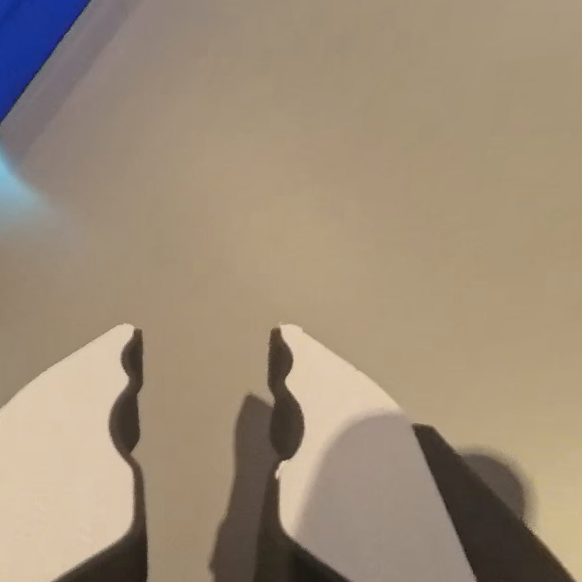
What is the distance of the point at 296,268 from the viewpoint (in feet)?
0.871

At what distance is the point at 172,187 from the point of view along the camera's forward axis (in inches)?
13.22

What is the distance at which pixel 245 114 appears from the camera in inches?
13.13

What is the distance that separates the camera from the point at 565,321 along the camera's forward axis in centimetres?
20.4

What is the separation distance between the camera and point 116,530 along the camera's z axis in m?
0.063

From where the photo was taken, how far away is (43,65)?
0.502 meters

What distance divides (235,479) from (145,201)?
0.673 ft

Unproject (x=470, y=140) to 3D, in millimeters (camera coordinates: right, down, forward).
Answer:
(76, -64, 255)

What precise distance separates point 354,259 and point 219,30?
228mm

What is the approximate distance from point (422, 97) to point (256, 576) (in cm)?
24.1

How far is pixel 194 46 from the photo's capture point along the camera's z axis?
390mm

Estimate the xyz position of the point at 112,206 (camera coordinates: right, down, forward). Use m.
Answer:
(-0.133, -0.059, 0.357)

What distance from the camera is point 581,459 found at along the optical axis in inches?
7.12

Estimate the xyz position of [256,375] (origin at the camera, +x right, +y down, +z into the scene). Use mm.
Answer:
(-19, 44, 247)

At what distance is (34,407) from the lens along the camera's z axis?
8.6cm
